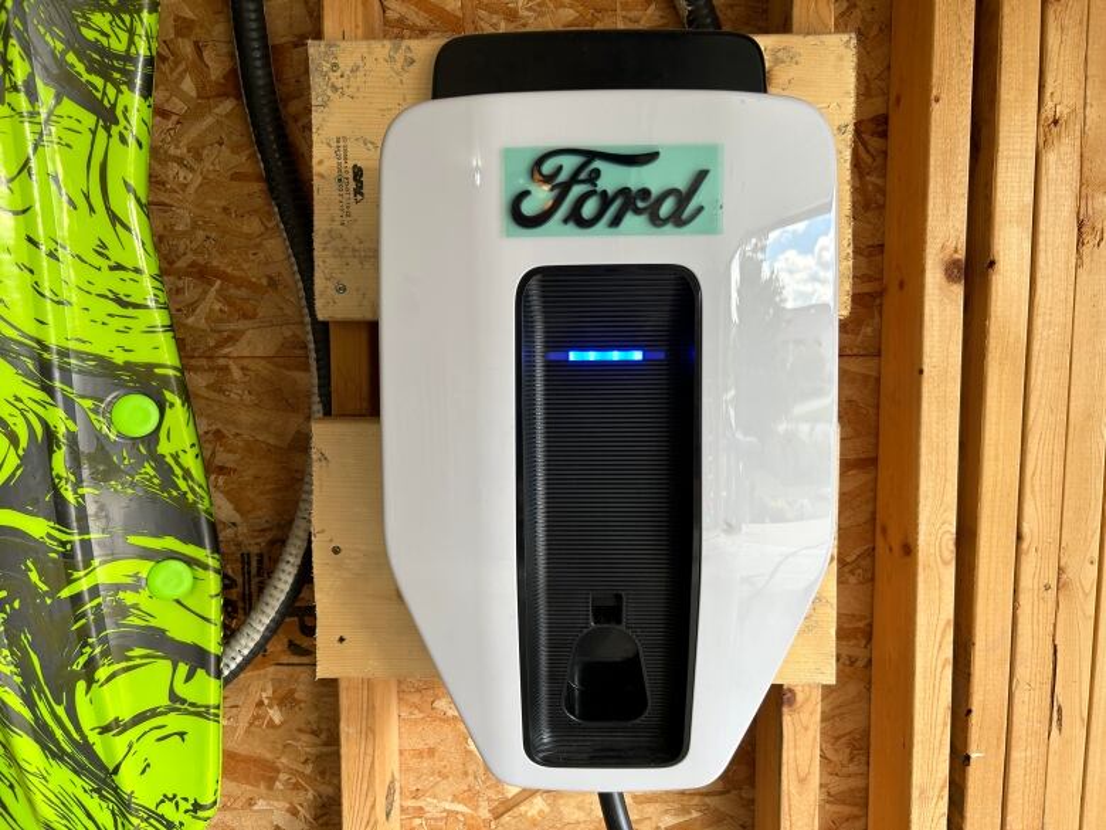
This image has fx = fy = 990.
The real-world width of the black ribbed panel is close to 11.5 cm.
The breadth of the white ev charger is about 29.0 cm.
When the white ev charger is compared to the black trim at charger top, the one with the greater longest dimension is the white ev charger.
